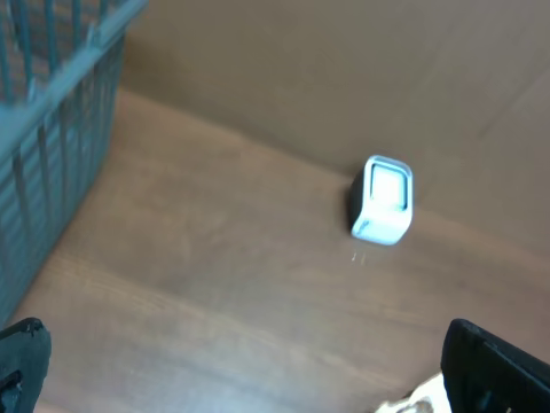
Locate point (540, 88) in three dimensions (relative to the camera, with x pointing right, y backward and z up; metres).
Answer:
(0.394, -0.588, 0.176)

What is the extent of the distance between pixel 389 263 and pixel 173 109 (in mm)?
489

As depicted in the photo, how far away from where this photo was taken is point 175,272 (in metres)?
0.500

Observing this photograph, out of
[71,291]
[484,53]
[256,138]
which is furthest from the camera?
[256,138]

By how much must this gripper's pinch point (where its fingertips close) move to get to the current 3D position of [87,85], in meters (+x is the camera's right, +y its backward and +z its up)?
(-0.172, -0.250, 0.151)

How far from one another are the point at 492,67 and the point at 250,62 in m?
0.376

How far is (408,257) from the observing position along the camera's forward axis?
0.676 m

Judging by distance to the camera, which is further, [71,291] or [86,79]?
[71,291]

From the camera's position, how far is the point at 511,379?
0.226 ft

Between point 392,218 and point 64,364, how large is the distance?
0.513 metres

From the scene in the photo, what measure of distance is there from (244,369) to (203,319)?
0.263 ft

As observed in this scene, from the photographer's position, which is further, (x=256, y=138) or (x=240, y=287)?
(x=256, y=138)

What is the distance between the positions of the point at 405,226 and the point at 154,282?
41.3 cm

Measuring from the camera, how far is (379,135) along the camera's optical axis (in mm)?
698

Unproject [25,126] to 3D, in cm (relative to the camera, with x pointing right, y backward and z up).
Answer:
(-17.4, -24.4, 5.6)

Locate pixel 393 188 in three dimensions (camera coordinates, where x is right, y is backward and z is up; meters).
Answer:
(0.200, -0.653, 0.030)

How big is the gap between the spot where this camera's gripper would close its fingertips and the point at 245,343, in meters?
0.405

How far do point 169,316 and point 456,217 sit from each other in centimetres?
61.3

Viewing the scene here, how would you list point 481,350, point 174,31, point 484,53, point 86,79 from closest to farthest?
point 481,350 → point 86,79 → point 484,53 → point 174,31

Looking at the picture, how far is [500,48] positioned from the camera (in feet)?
1.839

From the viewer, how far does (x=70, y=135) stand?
0.348 m

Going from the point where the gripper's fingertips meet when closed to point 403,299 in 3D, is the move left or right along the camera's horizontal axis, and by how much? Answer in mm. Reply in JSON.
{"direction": "right", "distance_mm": 213}

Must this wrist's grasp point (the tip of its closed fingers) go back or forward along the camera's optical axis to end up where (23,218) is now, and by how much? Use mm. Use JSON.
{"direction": "forward", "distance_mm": 209}

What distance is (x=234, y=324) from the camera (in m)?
0.484

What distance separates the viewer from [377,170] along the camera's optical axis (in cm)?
65.8

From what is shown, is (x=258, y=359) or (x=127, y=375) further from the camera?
(x=258, y=359)

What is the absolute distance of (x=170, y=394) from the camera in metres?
0.406
